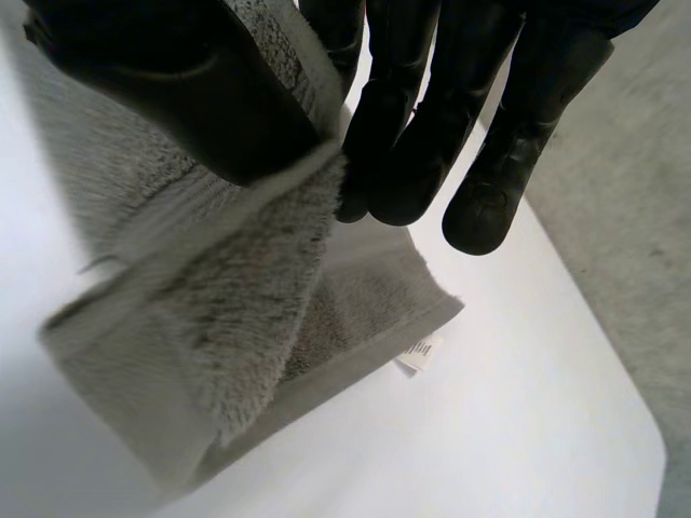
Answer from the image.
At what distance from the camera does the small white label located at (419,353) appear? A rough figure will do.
Close to 32 centimetres.
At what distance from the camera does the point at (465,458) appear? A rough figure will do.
Close to 30 centimetres.
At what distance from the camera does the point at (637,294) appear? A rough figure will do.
Close to 56 centimetres.
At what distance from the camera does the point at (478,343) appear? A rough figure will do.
Close to 38 centimetres.
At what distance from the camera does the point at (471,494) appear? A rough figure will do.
Close to 29 centimetres.
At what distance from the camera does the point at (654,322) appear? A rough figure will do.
Close to 56 centimetres.
